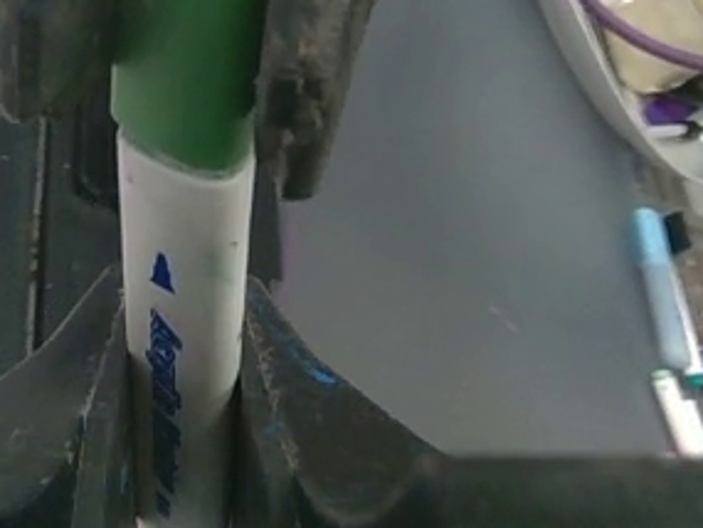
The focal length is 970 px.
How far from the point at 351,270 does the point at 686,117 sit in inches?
17.71

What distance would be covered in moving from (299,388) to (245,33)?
0.129 ft

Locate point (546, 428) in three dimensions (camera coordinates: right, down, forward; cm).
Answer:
(10.7, 9.1, 58.1)

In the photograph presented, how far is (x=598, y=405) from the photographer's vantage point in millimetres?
628

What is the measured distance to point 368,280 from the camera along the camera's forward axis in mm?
525

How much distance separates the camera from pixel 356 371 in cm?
48.9

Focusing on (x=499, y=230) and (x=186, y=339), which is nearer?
(x=186, y=339)

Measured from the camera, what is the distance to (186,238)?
0.09 meters

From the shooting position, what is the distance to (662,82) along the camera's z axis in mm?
831

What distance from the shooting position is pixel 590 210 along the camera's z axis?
72.4 centimetres

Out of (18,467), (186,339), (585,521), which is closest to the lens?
(585,521)

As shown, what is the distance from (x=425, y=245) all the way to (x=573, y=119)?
252mm

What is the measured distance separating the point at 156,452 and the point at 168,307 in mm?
25

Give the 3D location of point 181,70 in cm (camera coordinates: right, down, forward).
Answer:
(-1.3, -1.5, 7.2)

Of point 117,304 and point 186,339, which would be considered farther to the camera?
point 117,304

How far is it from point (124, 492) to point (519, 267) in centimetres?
54.7

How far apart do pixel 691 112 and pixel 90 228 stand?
0.60 m

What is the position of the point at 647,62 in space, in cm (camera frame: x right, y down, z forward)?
(23.7, -16.5, 82.1)

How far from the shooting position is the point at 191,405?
10.7cm

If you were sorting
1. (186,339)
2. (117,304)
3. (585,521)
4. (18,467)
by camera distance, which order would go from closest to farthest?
(585,521) → (18,467) → (186,339) → (117,304)

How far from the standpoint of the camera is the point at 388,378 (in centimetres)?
50.4

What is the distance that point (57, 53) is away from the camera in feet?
0.21

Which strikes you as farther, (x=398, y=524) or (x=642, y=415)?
(x=642, y=415)
